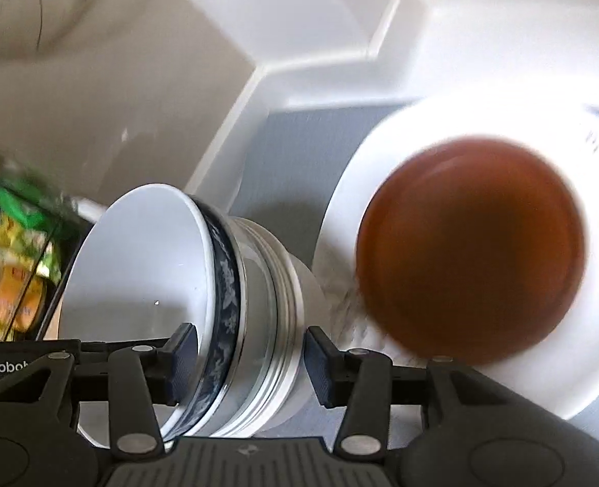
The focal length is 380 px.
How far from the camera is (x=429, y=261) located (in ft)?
0.754

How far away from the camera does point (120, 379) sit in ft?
0.241

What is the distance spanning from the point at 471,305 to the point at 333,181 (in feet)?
0.517

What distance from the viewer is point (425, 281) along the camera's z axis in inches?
8.85

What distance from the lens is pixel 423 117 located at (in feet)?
0.845

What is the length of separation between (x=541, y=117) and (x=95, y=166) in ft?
1.137

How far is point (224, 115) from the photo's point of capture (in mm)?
378

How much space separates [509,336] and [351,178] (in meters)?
0.153

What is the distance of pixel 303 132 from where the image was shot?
363mm

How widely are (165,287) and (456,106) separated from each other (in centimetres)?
22.5

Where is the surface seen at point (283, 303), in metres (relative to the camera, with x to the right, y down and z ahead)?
(-0.006, 0.022, 0.143)

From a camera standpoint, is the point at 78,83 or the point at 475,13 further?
the point at 475,13

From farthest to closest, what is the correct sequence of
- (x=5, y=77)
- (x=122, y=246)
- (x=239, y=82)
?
1. (x=239, y=82)
2. (x=5, y=77)
3. (x=122, y=246)

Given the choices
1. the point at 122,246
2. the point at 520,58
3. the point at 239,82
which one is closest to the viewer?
the point at 122,246

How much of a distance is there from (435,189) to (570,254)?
4.07 inches

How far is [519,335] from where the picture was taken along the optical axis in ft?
0.568

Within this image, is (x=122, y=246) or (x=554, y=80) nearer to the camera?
(x=122, y=246)

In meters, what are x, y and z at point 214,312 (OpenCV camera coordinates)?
(-0.026, 0.022, 0.116)

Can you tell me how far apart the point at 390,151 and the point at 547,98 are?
0.124 m

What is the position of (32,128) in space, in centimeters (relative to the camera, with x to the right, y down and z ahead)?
(-21.0, -9.3, 24.0)

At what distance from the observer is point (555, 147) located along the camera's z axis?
19.8cm

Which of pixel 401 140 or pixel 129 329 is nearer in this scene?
pixel 129 329

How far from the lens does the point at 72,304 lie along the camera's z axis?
0.554 ft
